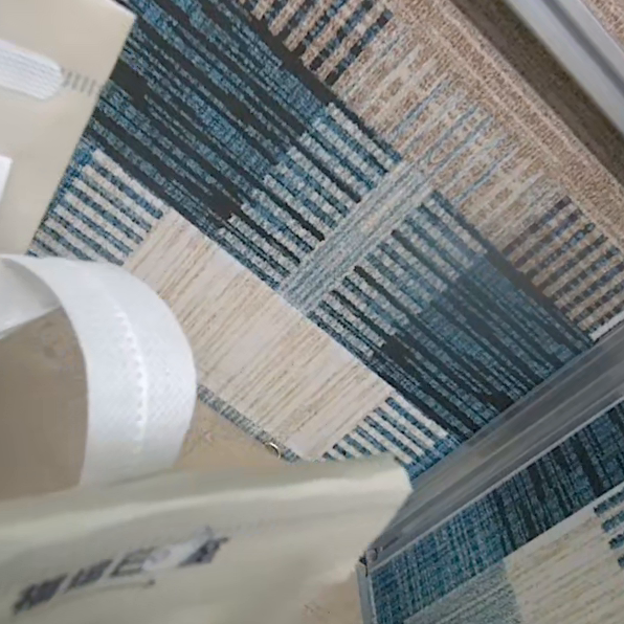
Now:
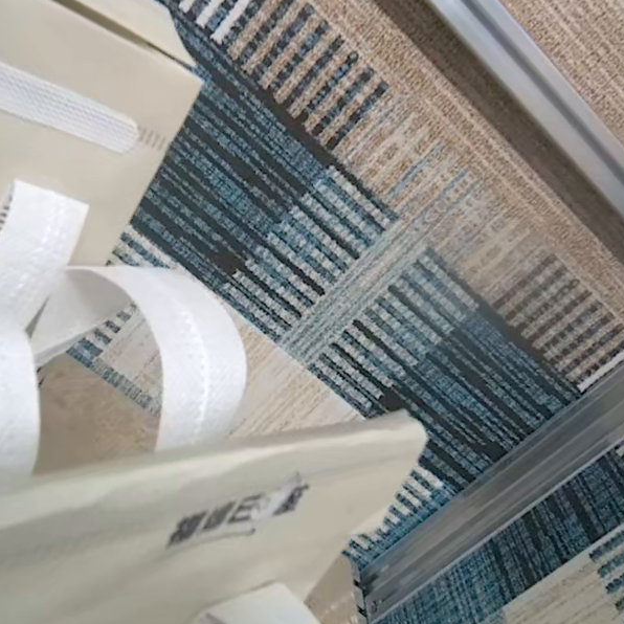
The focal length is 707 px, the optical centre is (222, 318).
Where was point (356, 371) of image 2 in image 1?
[358, 318]
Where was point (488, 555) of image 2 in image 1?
[491, 506]
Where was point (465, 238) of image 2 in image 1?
[473, 179]
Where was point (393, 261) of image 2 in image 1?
[396, 204]
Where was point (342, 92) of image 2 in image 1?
[342, 22]
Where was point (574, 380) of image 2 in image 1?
[586, 329]
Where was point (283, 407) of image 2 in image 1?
[282, 356]
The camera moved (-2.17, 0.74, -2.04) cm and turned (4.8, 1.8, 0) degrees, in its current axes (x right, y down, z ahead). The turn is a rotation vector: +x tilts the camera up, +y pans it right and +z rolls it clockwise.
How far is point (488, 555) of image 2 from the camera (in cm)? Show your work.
In image 1: (491, 506)
Lens distortion: small, but non-square pixels can throw off triangulation
Depth by eye ≈ 64.7 cm
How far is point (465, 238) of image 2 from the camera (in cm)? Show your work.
In image 1: (473, 179)
Lens distortion: small, but non-square pixels can throw off triangulation
Depth by eye ≈ 56.6 cm
